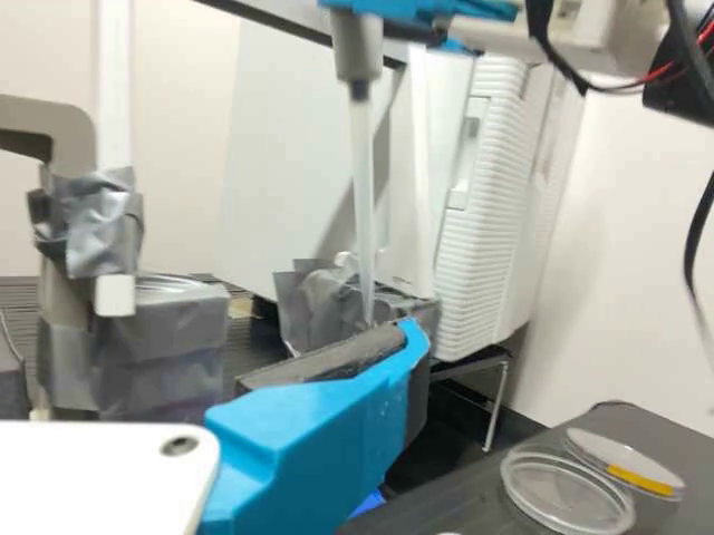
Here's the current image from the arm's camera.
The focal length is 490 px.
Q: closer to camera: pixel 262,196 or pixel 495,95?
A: Pixel 495,95 is nearer the lens.
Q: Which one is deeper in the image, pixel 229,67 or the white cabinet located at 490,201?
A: Pixel 229,67 is the more distant one.
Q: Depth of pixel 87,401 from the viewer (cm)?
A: I'd estimate 32.0 cm.
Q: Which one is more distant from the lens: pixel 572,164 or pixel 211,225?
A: Pixel 211,225 is more distant.
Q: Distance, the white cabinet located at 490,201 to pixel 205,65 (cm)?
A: ~60.5 cm
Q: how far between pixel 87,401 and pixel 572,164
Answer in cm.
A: Straight line: 70.6 cm.
